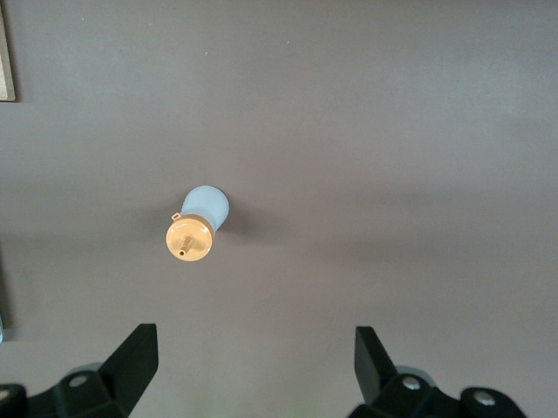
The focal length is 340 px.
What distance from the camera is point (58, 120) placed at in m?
0.501

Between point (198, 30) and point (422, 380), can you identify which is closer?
point (422, 380)

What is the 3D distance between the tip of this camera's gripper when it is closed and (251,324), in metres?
0.463

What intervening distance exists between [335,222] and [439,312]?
0.264 metres

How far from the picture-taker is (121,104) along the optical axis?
498 millimetres

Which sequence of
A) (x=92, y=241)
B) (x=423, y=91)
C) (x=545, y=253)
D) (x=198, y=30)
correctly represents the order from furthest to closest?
(x=545, y=253), (x=92, y=241), (x=423, y=91), (x=198, y=30)

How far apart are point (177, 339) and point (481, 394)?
1.941 ft

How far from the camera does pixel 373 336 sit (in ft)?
0.437

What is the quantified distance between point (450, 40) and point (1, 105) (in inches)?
26.33

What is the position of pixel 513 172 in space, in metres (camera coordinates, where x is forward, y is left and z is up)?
(0.548, -0.381, 0.062)

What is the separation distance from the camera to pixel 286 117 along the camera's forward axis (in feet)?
1.682

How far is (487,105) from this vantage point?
519 millimetres

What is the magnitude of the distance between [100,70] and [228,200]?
26.6 centimetres

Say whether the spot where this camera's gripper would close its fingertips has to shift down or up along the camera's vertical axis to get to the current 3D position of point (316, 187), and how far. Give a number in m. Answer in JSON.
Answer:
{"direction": "up", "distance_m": 0.097}

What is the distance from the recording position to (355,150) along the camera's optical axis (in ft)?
1.736

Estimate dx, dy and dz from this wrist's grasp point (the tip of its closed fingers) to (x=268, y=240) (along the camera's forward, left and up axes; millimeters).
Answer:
(398, 11, 10)

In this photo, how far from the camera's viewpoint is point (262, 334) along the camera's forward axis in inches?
23.95

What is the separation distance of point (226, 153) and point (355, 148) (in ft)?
0.660

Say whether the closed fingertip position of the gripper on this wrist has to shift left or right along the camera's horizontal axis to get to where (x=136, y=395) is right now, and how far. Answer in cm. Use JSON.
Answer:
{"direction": "left", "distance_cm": 4.4}

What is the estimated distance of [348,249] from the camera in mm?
571

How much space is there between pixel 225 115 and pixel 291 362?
0.455m

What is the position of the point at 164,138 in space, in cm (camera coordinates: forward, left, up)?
(51.4, 17.8, 11.0)

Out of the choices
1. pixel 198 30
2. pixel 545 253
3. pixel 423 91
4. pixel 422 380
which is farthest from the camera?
pixel 545 253

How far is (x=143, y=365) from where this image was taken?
0.135 meters

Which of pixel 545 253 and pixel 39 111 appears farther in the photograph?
pixel 545 253

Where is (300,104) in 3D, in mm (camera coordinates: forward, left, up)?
(508, -29, 161)

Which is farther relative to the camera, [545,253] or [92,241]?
[545,253]
